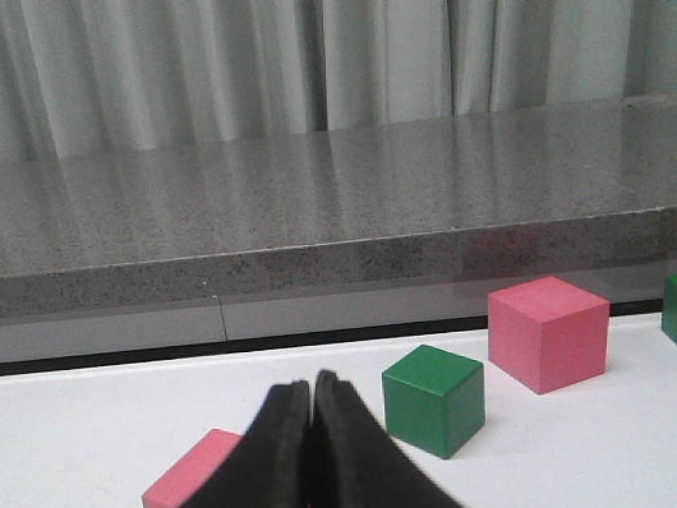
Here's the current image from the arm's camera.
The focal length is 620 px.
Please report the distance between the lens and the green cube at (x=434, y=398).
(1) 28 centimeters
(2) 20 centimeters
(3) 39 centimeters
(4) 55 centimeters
3
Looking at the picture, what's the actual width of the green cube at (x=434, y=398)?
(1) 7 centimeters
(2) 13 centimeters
1
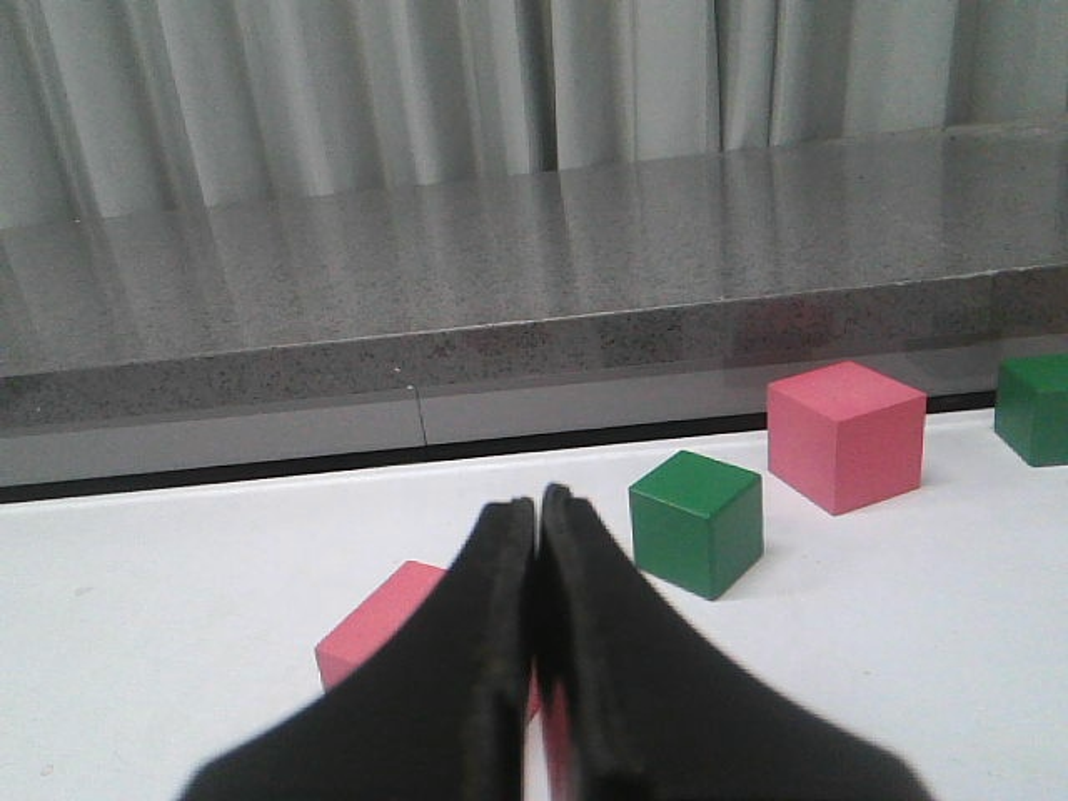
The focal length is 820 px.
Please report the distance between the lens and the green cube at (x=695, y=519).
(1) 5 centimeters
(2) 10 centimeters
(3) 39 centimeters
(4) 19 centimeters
3
